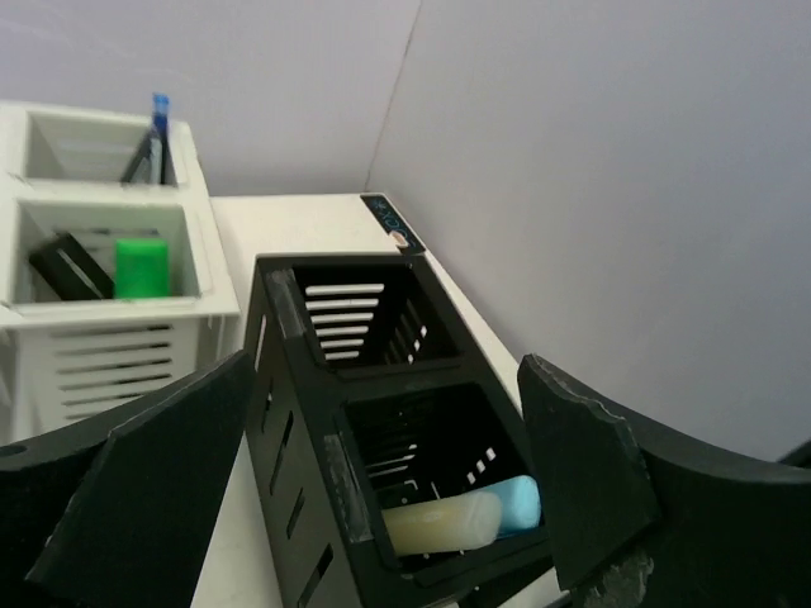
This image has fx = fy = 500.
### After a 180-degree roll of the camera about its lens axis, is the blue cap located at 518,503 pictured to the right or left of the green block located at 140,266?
left

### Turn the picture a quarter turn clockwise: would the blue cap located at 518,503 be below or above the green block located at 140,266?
below

